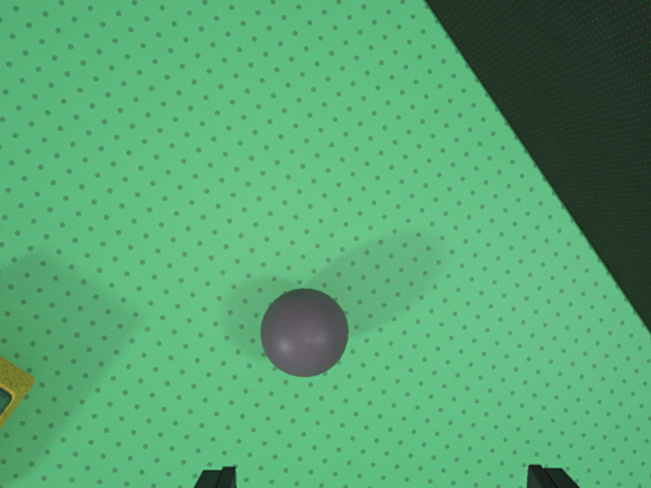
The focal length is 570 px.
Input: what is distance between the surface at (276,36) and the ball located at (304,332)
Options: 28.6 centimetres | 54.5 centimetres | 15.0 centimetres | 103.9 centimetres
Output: 15.0 centimetres
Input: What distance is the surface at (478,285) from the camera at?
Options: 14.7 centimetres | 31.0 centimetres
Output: 31.0 centimetres
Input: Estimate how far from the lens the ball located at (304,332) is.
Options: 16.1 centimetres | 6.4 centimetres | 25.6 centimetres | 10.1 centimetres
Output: 25.6 centimetres
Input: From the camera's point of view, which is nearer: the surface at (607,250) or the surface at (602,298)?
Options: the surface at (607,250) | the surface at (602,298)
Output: the surface at (602,298)
